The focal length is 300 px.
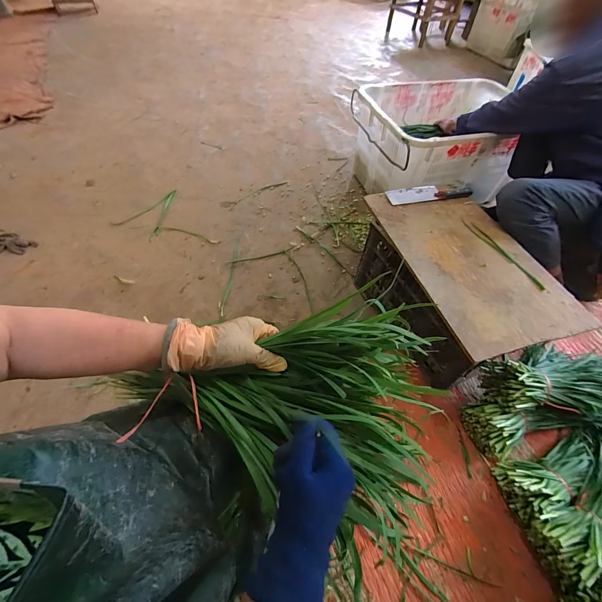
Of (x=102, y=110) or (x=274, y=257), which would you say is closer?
(x=274, y=257)

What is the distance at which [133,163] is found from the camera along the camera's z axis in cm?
145.5

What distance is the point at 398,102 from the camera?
1326 millimetres

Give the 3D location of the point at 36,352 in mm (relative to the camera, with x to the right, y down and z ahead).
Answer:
(-264, 51, 296)

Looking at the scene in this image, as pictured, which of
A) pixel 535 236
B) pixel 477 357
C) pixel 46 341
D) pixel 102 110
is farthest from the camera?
pixel 102 110

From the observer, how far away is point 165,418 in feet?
1.37

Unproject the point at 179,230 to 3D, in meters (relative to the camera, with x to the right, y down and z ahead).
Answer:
(-0.492, -0.285, 1.198)

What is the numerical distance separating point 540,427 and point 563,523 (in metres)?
0.22

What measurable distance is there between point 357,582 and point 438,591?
1.655 feet

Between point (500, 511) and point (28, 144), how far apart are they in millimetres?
2392

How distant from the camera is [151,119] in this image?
5.409ft

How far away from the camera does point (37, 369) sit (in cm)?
30.5

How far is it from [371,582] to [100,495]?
24.79 inches

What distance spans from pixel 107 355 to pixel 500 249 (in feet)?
2.98

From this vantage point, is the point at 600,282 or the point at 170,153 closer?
the point at 600,282

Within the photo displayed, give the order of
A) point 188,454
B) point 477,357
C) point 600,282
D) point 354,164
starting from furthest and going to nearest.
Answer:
point 354,164
point 600,282
point 477,357
point 188,454

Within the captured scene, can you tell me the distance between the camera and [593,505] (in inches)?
24.99

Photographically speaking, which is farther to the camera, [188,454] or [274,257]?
[274,257]

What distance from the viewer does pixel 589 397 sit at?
75.3 cm

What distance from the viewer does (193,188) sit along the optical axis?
135.9 cm

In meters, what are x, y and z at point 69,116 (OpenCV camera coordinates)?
(-1.347, -1.070, 1.724)

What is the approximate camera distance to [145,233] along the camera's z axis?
3.815 feet

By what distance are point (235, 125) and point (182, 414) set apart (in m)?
1.79
